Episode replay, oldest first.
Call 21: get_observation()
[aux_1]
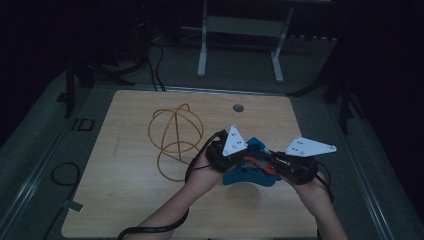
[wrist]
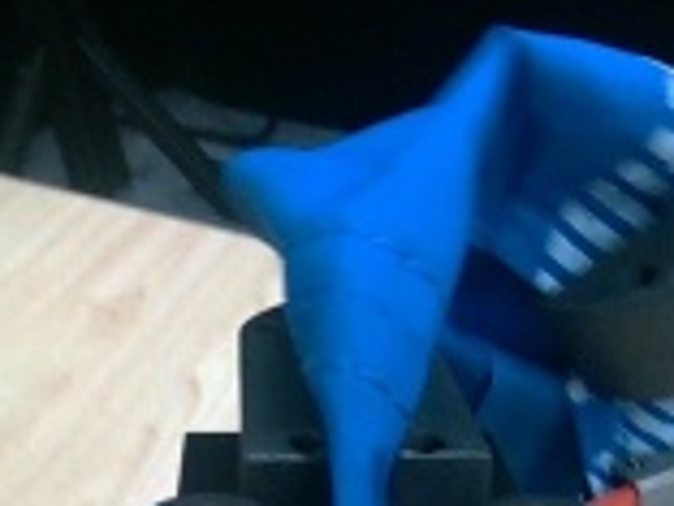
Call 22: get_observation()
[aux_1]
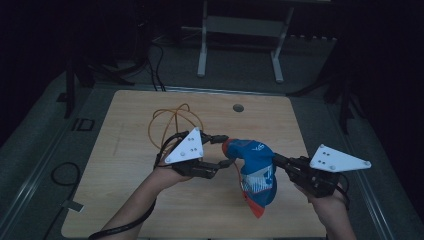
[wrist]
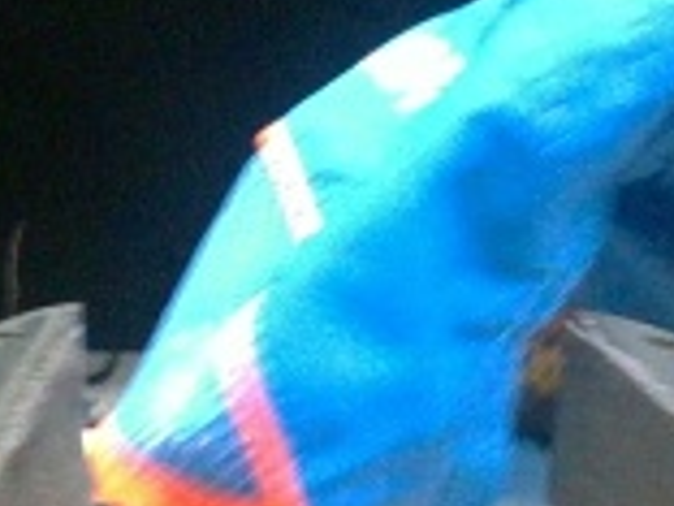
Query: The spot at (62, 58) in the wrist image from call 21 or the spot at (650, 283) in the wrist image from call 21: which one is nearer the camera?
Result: That would be the spot at (650, 283) in the wrist image from call 21.
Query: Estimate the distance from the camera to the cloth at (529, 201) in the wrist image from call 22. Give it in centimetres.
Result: Depth: 13.1 cm.
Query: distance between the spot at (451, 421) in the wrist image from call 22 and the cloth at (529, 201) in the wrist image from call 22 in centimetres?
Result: Close to 3.2 cm.
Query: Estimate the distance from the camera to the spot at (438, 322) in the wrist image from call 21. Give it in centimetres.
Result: The depth is 8.8 cm.
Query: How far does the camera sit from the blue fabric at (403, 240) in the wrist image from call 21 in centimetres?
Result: It's roughly 9.0 cm from the lens.
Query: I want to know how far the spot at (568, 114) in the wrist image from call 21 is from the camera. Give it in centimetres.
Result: Its depth is about 10.7 cm.
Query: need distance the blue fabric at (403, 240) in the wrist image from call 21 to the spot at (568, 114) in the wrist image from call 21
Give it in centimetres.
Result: It comes to 2.9 cm.
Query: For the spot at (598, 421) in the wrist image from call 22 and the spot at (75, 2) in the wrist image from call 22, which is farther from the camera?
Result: The spot at (75, 2) in the wrist image from call 22 is farther.
